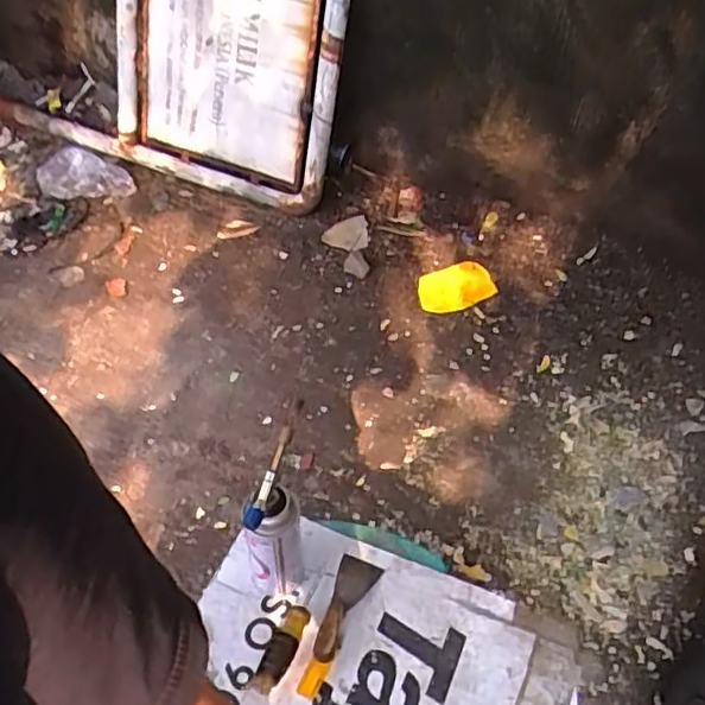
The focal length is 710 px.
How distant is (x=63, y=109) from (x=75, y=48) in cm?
19.2

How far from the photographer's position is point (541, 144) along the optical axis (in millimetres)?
1835

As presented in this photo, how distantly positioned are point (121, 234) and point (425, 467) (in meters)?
1.029

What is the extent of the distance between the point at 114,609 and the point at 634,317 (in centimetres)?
167.9

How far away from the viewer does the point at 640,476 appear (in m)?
1.485

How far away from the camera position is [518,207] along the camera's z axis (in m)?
2.029

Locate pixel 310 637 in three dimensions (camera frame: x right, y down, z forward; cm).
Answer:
(-5.1, 34.3, 85.5)

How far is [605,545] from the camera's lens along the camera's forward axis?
1377mm

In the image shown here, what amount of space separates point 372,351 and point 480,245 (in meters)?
0.459

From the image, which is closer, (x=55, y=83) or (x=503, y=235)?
(x=503, y=235)

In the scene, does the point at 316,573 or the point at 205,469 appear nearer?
the point at 316,573

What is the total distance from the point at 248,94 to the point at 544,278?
91.9 centimetres

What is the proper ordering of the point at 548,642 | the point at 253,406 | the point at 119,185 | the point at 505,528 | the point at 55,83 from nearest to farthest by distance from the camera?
the point at 548,642, the point at 505,528, the point at 253,406, the point at 119,185, the point at 55,83

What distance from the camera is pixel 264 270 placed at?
190.3cm

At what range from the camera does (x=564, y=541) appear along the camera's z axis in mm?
1389

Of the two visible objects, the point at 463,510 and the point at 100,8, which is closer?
the point at 463,510

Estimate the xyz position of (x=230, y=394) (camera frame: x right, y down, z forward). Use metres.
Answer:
(-0.273, 0.095, 1.597)

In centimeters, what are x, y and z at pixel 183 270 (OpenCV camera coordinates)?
(-44.1, -21.5, 185.4)

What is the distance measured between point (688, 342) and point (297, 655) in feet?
4.318

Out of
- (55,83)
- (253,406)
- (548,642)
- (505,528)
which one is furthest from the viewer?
(55,83)

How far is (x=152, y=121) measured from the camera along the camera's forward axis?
2.032m

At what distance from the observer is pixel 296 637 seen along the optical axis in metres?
0.845

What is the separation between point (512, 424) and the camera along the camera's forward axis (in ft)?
5.164
